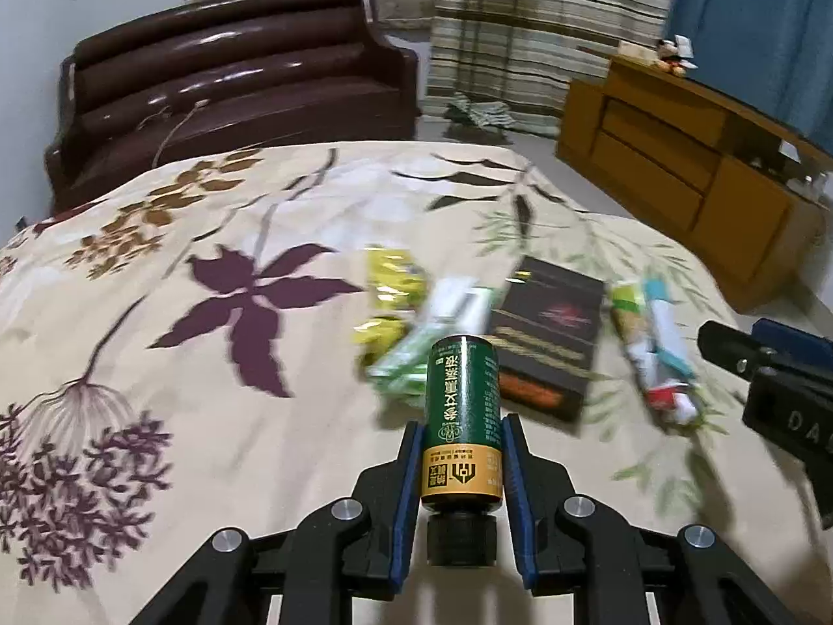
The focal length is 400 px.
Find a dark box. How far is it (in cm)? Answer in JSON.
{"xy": [544, 329], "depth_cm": 18.8}
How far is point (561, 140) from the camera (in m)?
1.953
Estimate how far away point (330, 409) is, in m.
0.170
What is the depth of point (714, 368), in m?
0.207
